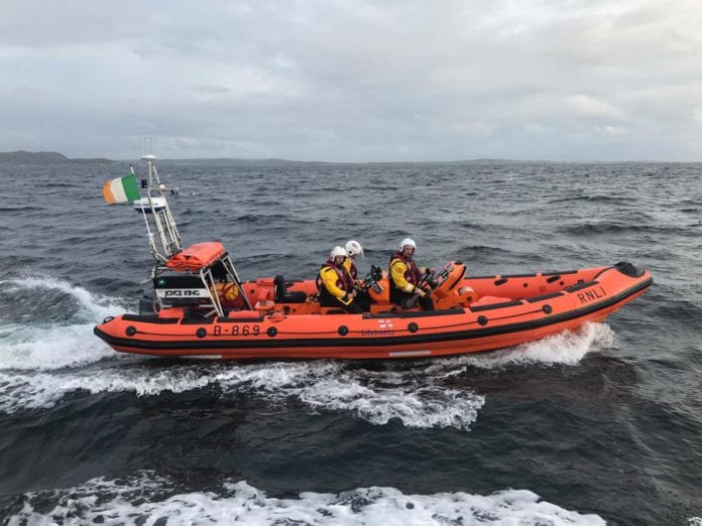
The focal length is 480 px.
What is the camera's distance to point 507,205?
24984 millimetres

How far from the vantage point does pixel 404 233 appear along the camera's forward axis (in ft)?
56.3

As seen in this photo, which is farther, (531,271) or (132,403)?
(531,271)

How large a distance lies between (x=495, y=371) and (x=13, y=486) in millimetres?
5534

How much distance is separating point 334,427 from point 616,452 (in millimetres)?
2904

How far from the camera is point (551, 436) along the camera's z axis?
512 centimetres

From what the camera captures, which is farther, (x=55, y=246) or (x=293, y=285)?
(x=55, y=246)

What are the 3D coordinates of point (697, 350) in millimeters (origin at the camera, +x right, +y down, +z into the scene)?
(5038, 1269, 7004)

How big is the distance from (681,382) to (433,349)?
313 centimetres

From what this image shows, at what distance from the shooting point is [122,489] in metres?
4.45

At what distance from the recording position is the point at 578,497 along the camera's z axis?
4246mm

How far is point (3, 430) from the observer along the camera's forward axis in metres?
5.36

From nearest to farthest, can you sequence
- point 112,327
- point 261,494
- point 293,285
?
point 261,494 < point 112,327 < point 293,285

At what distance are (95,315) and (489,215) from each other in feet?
54.8

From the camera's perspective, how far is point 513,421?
5.38m

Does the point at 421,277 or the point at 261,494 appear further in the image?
the point at 421,277

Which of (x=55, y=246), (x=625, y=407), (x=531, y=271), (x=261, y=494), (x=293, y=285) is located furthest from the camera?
(x=55, y=246)

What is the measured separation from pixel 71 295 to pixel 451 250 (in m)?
9.74

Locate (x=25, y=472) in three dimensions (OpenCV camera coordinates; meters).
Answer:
(-3.19, 2.05, 4.72)

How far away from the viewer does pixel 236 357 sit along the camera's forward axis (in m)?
6.88

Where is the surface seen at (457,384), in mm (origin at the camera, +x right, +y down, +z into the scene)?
(1373, 1568, 6215)

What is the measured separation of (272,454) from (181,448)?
1.02 meters

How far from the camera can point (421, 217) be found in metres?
21.4
